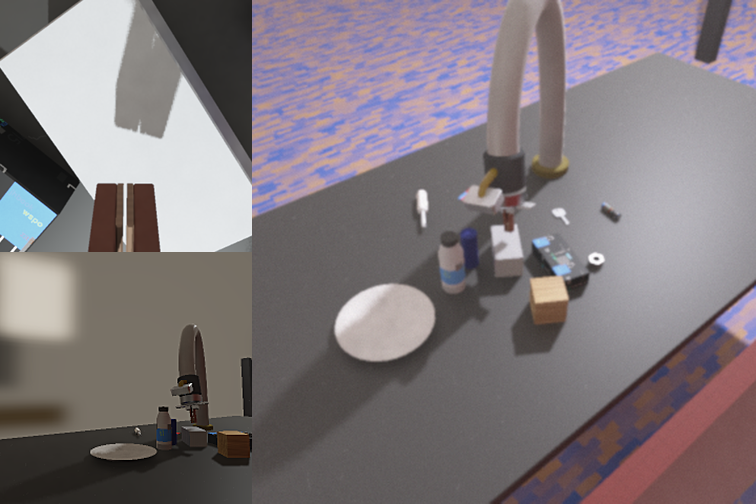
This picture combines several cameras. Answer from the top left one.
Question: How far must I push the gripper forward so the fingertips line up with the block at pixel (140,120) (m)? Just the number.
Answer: 0.021

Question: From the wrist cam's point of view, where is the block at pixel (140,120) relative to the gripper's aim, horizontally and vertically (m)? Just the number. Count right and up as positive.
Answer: [+0.005, +0.016]

